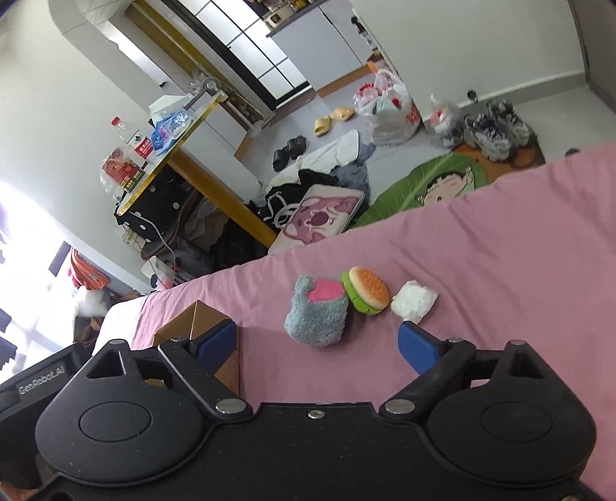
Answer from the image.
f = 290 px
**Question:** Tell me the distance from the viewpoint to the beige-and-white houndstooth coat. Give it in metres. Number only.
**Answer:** not in frame

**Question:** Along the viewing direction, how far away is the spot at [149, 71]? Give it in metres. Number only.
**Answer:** 1.95

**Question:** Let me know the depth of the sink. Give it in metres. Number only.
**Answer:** sink not found

